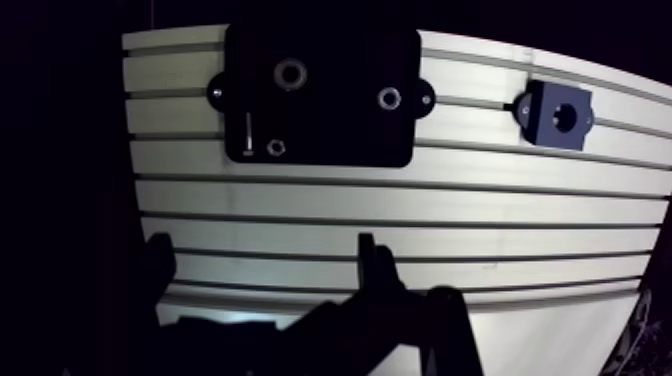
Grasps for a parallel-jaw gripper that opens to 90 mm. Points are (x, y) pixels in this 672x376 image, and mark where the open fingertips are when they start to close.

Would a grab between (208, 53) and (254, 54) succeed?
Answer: Yes

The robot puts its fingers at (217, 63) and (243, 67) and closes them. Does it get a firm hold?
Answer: Yes

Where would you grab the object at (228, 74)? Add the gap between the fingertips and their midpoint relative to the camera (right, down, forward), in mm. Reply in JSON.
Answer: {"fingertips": [[215, 56], [244, 62]], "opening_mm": 32, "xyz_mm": [-106, -145, 371]}

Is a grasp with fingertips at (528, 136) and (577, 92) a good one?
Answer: No

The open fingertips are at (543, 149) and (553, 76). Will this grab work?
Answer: Yes

